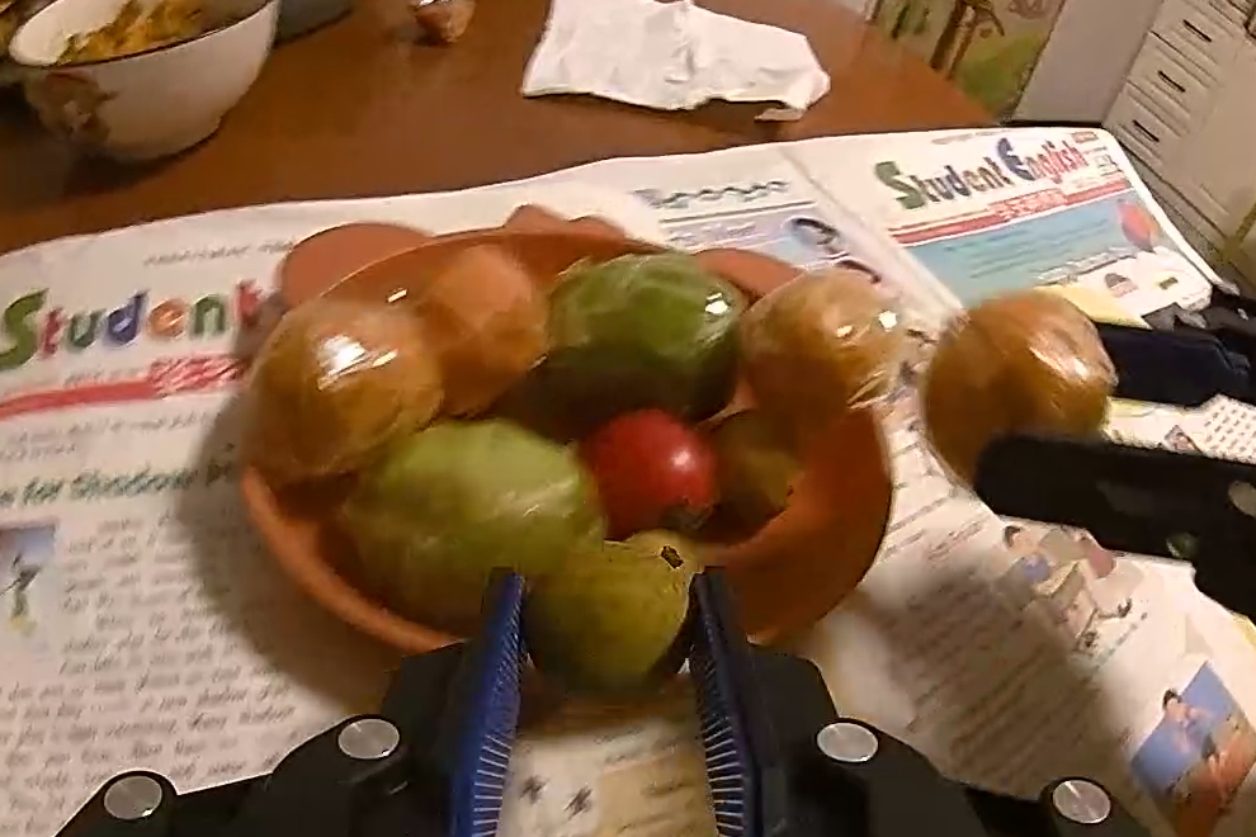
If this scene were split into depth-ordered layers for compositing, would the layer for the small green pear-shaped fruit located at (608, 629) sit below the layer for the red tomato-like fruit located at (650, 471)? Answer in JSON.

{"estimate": "no"}

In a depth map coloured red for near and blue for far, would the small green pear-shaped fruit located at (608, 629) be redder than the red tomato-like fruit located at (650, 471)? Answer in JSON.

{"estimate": "yes"}

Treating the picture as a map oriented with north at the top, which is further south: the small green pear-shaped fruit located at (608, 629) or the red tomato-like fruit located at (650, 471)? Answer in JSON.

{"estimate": "the small green pear-shaped fruit"}

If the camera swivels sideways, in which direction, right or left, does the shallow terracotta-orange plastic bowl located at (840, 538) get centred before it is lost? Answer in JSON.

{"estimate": "right"}

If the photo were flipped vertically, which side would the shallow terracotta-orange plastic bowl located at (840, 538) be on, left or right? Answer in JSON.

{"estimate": "right"}

